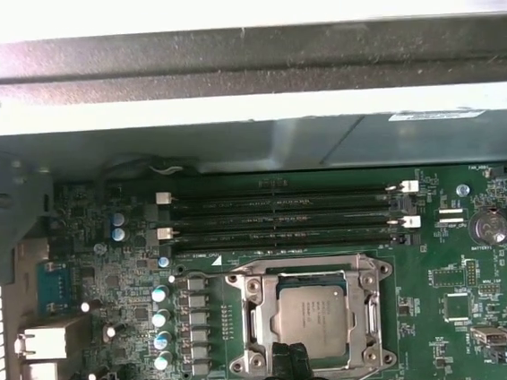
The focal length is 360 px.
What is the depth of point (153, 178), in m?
0.218
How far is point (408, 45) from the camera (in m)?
0.070
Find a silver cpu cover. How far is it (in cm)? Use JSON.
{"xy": [334, 320], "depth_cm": 21.1}
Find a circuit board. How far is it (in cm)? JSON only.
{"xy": [459, 280], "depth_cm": 22.0}
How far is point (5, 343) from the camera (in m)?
0.183
